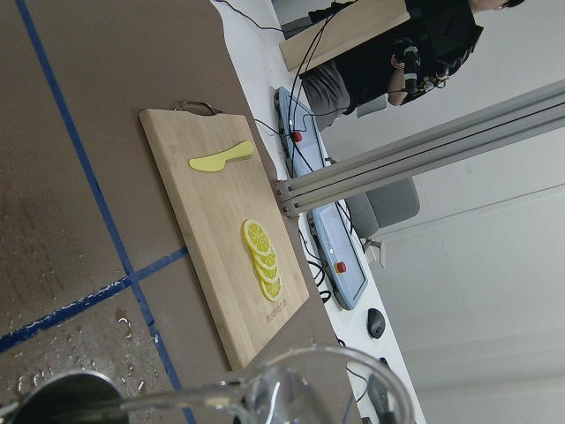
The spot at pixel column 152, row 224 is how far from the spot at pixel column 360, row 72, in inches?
~51.6 inches
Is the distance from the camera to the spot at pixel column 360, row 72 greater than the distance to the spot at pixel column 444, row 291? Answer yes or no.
no
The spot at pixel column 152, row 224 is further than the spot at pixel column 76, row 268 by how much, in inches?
~3.8 inches
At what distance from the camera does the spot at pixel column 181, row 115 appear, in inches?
~20.9 inches
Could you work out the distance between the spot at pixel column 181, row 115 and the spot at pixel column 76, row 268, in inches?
~9.8 inches
